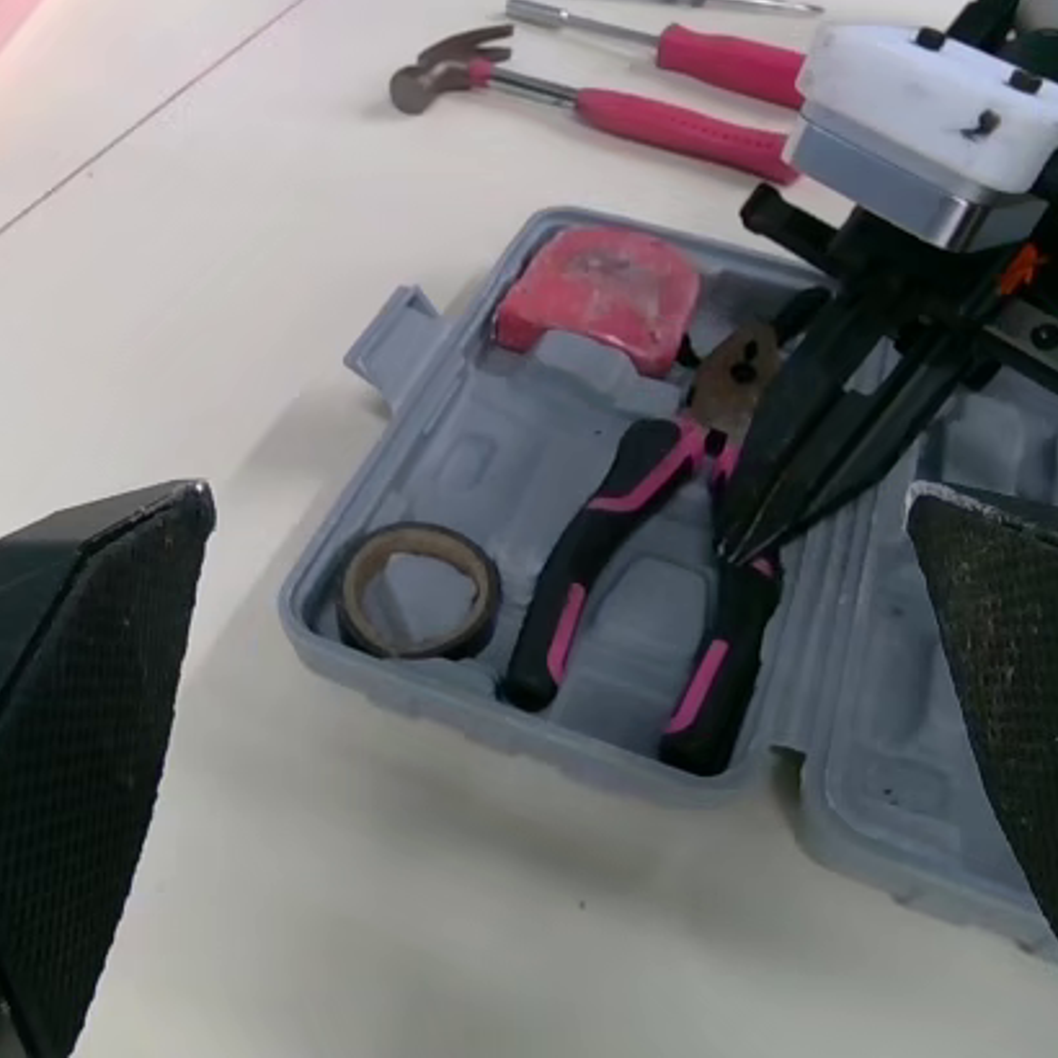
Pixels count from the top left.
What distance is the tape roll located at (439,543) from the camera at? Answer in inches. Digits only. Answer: 10.8
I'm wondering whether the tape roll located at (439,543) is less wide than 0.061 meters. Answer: yes
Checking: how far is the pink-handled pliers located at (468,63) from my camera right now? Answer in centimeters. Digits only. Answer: 46.1
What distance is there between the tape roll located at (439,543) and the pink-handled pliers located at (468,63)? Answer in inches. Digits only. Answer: 10.8
